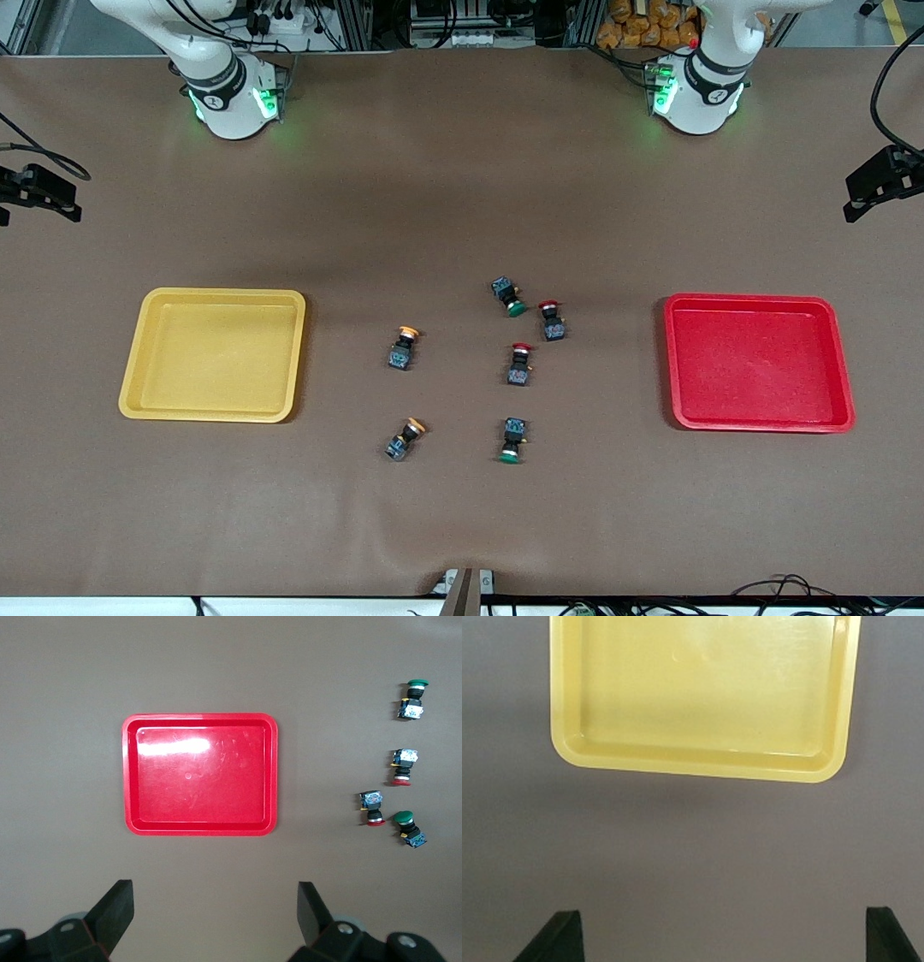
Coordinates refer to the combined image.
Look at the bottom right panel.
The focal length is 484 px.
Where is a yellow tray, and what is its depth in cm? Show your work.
Pixel: (706, 650)
Opposite edges: (550, 641), (856, 663)
Apparent size = sqrt((856 - 550)**2 + (663 - 641)**2) = 307 px
Real size ~ 33.1 cm
Depth = focal length * real size / apparent size = 484 * 33.1 / 307 = 52.2 cm
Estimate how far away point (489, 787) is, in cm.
57.7
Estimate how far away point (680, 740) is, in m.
0.56
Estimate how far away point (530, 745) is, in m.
0.57
